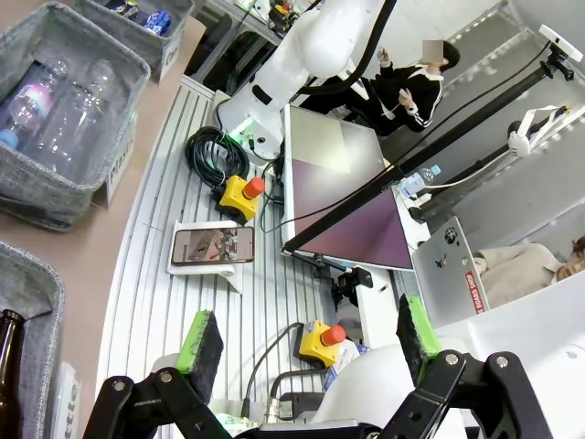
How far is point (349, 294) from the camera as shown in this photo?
775mm

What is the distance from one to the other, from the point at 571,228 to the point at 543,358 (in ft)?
6.541

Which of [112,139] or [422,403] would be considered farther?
[112,139]

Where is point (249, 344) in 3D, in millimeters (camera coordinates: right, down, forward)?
(-80, 223, 591)

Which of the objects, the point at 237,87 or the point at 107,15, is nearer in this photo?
the point at 107,15

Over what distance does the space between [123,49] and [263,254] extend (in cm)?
50.3

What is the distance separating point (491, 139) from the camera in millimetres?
2384

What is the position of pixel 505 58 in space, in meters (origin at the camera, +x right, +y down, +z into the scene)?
(1.979, -1.559, 2.356)

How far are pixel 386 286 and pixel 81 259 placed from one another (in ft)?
2.266

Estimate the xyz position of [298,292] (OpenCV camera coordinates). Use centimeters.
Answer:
(1.3, 15.3, 74.7)

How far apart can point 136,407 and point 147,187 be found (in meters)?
0.576

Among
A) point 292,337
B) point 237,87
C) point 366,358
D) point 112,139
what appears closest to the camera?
point 366,358

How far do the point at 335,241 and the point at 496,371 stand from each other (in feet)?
2.253

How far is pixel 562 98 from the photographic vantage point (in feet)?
6.064

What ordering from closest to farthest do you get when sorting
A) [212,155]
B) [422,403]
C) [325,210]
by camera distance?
[422,403] → [212,155] → [325,210]

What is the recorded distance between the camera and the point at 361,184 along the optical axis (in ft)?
3.192

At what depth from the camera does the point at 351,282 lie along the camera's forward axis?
0.770 meters

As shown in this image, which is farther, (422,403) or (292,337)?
(292,337)

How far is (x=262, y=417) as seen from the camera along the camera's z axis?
19.72 inches

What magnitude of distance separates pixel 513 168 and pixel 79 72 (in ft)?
9.048

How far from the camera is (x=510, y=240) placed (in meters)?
2.102

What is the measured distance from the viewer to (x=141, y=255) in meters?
0.523

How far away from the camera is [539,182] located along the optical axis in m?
1.976
